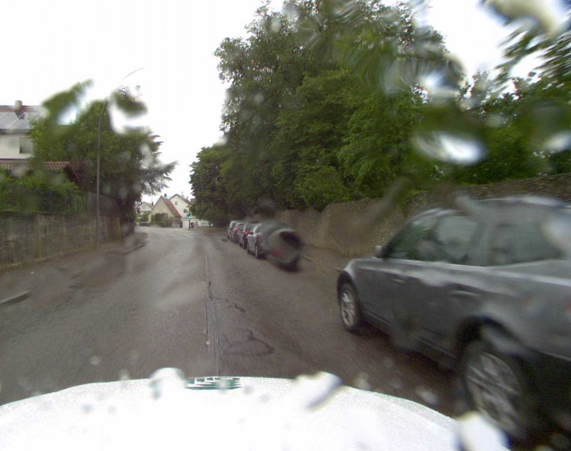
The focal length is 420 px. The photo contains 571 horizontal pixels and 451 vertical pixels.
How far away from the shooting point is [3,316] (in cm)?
632

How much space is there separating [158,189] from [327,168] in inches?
1364

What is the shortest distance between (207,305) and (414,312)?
423 centimetres

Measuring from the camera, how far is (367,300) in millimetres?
5481

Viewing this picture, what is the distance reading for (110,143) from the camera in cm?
2381

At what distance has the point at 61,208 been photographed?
16354 millimetres

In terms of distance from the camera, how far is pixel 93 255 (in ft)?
54.1

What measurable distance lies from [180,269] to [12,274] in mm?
4860

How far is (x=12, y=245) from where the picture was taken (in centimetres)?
1145

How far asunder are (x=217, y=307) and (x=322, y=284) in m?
3.53

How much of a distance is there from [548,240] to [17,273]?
38.2 ft

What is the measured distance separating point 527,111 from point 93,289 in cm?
862

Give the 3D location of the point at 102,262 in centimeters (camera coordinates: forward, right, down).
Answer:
(1434, -667, 133)

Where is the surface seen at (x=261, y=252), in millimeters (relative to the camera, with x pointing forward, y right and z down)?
(16499, -1118, 1038)

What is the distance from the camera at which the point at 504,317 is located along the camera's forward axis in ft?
10.3

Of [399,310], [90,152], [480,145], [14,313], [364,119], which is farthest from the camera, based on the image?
[90,152]

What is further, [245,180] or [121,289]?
[245,180]

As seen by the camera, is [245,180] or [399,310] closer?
[399,310]

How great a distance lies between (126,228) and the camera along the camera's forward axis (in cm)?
3448

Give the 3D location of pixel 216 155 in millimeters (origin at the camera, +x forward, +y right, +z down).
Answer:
(60835, -10613, -10118)

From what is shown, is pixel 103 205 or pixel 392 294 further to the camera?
pixel 103 205

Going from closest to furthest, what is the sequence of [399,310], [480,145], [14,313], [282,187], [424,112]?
[399,310]
[14,313]
[480,145]
[424,112]
[282,187]

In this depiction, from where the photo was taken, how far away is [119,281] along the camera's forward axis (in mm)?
10345
